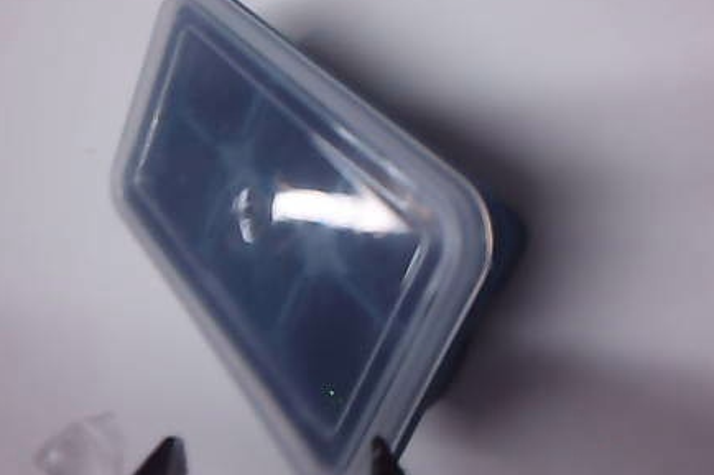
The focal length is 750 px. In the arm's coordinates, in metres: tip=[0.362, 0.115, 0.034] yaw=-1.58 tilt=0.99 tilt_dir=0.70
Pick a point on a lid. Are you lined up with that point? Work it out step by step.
Lid: at (303, 227)
Going straight down, the gripper lands at: (594, 382)
Offset right in the picture ≈ -0.048 m
Offset up in the picture ≈ 0.032 m
Picture right, in the arm's axes = (cos(yaw), sin(yaw)) = (cos(-1.58), sin(-1.58)) = (-0.009, -1.000)
Picture up, in the arm's axes = (-sin(yaw), cos(yaw)) = (1.000, -0.009)
Move = offset right × picture right + offset up × picture up = -0.048 × (-0.009, -1.000) + 0.032 × (1.000, -0.009) = (0.032, 0.048) m
Target = tip + move = (0.362, 0.115) + (0.032, 0.048) = (0.394, 0.163) m
Length of the move = √(0.032² + 0.048²) = 0.058 m
Lined up (within 0.02 m)? 0.058 ≥ 0.02, so no
